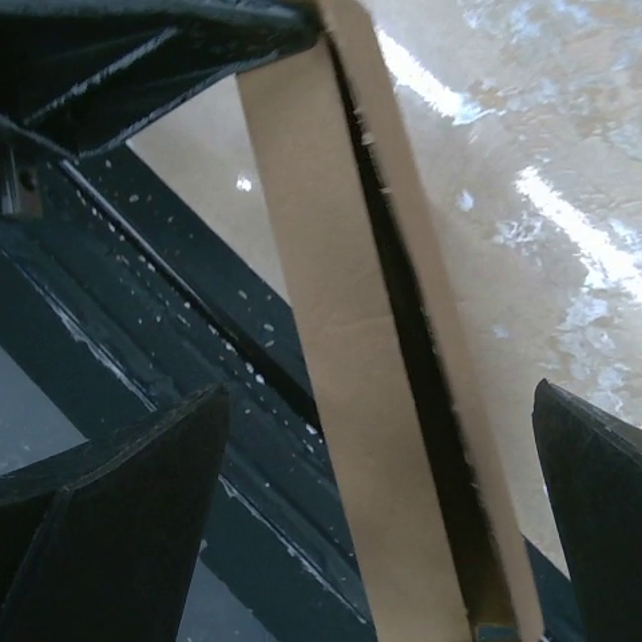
How far forward along the tool axis does the plain brown corrugated-cardboard paper box seen at (x=289, y=96) sit relative to the gripper's fingertips?
A. 102 mm
B. 68 mm
C. 228 mm
D. 152 mm
Answer: B.
Looking at the image, does the plain brown corrugated-cardboard paper box seen at (x=289, y=96) sit to the right of the end effector?
A. No
B. Yes
Answer: A.
